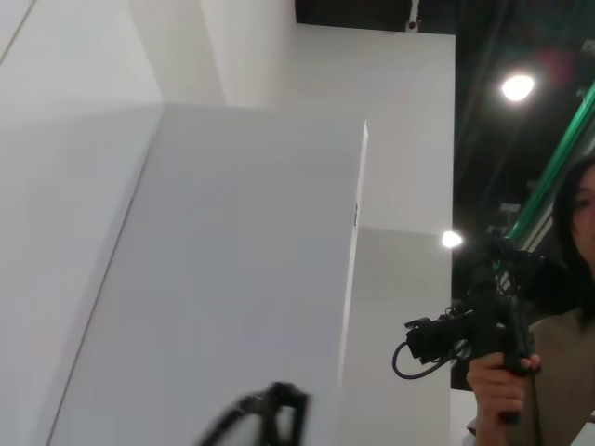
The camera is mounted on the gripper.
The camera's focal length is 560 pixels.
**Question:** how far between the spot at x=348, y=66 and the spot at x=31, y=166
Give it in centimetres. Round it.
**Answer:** As the crow flies, the spot at x=348, y=66 to the spot at x=31, y=166 is 183 cm.

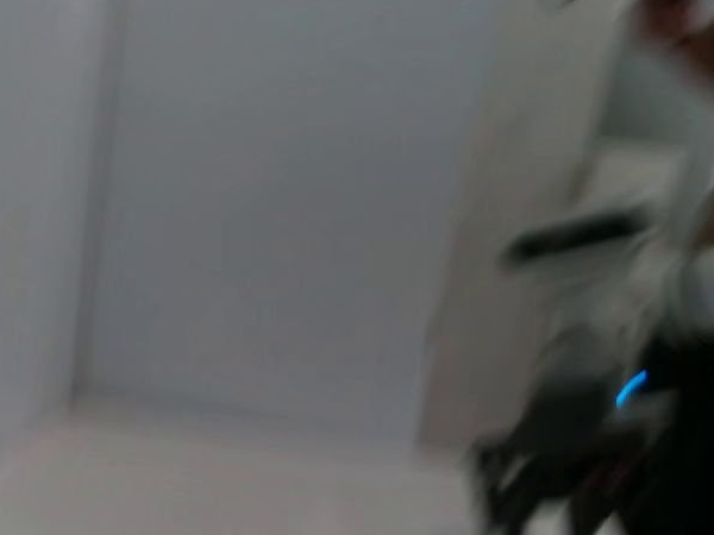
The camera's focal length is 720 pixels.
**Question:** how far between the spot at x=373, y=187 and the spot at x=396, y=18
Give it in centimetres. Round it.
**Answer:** As the crow flies, the spot at x=373, y=187 to the spot at x=396, y=18 is 17 cm.

